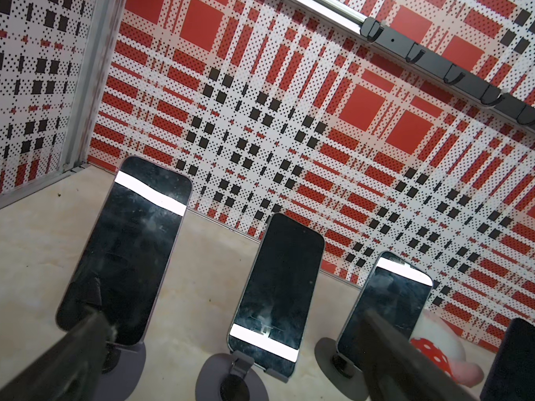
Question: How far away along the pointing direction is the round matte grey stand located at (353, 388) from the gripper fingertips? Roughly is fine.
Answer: 0.14 m

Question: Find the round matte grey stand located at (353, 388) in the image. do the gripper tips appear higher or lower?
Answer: higher

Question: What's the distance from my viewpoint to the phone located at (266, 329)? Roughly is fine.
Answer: 0.26 m

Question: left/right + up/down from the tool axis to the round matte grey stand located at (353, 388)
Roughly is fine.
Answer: right by 0.17 m, down by 0.31 m

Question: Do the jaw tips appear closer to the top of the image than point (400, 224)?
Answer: no

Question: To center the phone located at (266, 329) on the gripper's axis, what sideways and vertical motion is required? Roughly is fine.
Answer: right by 0.04 m, down by 0.16 m

